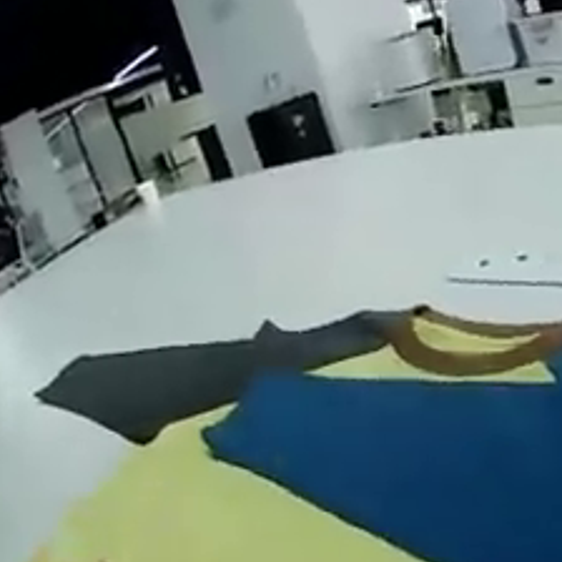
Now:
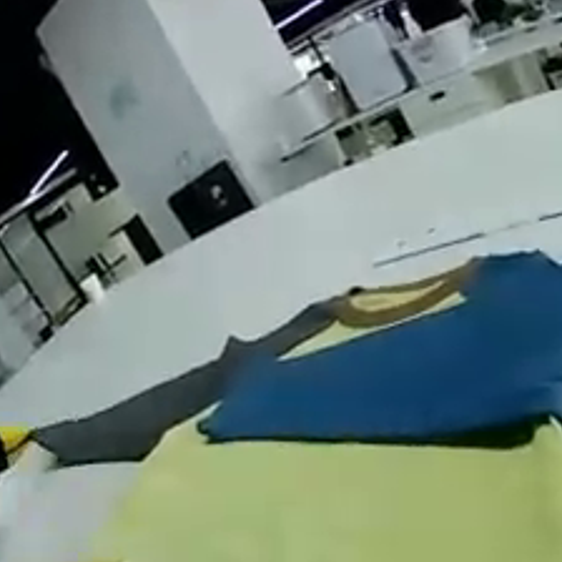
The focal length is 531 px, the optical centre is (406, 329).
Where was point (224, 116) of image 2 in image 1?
[323, 48]
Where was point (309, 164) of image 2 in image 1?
[399, 117]
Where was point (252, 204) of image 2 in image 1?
[332, 147]
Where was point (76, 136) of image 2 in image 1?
[169, 34]
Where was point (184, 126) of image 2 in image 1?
[280, 48]
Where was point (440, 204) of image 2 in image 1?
[536, 223]
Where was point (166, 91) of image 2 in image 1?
[270, 10]
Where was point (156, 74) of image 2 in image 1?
out of view
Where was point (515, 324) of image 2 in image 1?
out of view
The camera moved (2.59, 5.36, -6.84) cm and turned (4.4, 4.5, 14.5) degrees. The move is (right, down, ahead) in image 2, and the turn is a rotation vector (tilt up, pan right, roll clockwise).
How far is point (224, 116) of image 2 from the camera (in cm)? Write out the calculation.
Match in image 1: (323, 48)
Lens distortion: too large to triangulate
Depth ≈ 257.8 cm
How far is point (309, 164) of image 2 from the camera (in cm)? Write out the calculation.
Match in image 1: (399, 117)
Lens distortion: too large to triangulate
Depth ≈ 296.8 cm
